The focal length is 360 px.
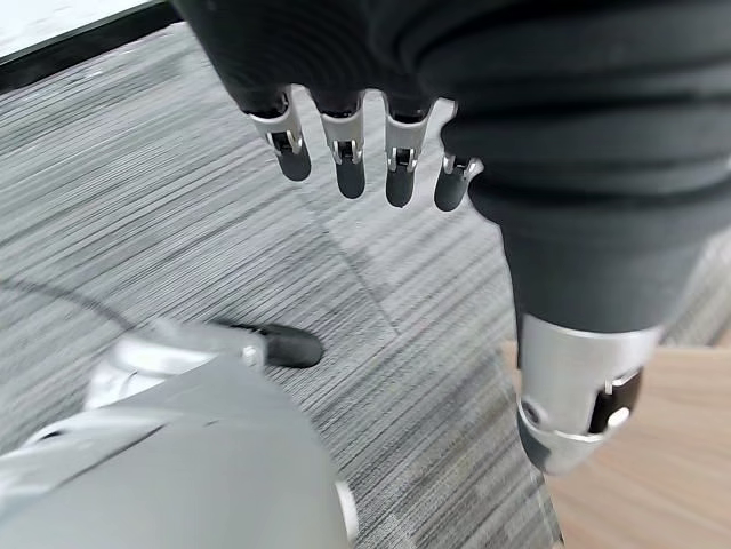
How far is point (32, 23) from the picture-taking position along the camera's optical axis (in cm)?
53.6

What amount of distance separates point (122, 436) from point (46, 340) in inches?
19.80

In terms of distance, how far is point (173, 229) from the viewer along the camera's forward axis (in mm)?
566

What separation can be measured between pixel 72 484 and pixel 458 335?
1.908 feet

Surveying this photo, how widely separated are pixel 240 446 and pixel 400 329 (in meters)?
0.469

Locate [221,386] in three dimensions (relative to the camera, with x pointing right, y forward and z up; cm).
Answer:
(-9.1, 21.1, -5.4)

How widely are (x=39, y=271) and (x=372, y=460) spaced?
57.5cm

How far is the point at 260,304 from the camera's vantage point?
0.577 m

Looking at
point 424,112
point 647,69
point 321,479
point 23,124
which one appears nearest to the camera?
point 647,69

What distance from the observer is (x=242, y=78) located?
8.1cm

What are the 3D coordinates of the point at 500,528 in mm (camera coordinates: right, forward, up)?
(218, 621, -404)

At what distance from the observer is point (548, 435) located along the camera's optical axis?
0.084m

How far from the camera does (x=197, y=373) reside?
0.748ft

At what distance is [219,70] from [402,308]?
56.2 centimetres

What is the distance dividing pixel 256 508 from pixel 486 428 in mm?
570

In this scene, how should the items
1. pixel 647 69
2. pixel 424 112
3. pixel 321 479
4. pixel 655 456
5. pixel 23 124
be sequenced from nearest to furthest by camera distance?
pixel 647 69 < pixel 424 112 < pixel 321 479 < pixel 655 456 < pixel 23 124

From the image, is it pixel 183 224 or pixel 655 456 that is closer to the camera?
pixel 655 456

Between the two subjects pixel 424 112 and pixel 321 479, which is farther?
pixel 321 479

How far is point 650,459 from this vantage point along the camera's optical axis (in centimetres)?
45.4

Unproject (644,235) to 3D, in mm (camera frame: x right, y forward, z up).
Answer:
(40, 53, 9)

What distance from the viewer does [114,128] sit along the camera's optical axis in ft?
1.865

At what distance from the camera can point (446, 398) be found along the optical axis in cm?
62.8

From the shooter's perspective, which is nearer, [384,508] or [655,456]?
[655,456]
